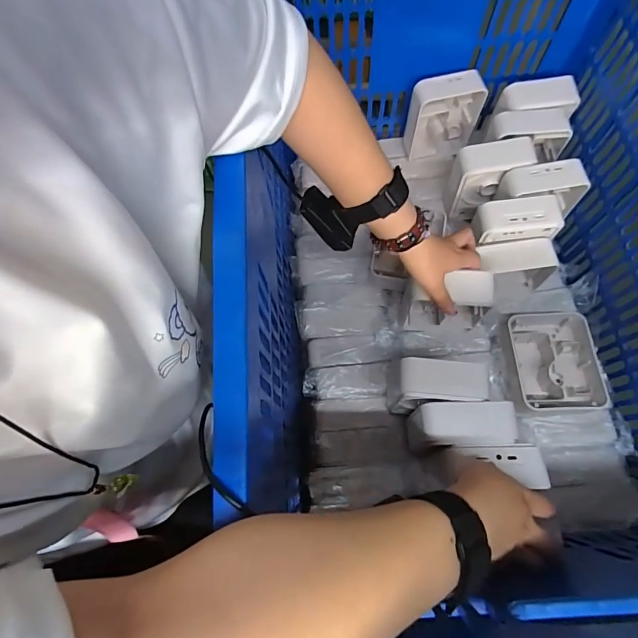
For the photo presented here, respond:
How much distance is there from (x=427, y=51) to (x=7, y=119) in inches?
22.68

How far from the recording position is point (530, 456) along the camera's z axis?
394mm

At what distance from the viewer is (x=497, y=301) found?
0.59 m

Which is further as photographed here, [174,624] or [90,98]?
[90,98]

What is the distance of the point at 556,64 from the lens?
575mm

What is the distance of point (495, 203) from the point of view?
49.7cm

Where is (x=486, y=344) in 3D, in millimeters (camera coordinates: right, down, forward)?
(238, 36, 565)

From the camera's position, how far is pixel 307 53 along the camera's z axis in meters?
0.28

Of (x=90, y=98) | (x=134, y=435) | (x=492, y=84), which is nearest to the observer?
(x=90, y=98)

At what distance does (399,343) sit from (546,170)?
289 mm

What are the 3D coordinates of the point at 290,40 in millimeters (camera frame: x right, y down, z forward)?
(-19, -191, 273)

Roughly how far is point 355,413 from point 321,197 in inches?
11.36

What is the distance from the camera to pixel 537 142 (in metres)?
0.58

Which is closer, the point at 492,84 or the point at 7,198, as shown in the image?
the point at 7,198

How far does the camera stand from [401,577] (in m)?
0.20

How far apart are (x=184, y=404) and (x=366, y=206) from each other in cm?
23.7

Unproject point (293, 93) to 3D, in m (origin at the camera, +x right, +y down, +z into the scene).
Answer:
(-0.018, -0.160, 0.282)

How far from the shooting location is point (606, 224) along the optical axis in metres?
0.54

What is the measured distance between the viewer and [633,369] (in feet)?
1.65

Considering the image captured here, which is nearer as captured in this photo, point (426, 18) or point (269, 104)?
point (269, 104)

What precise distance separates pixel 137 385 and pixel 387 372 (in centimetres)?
38.7

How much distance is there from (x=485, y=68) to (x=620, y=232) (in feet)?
0.99

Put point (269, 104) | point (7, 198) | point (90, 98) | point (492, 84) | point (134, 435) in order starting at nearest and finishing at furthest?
point (7, 198) → point (90, 98) → point (134, 435) → point (269, 104) → point (492, 84)
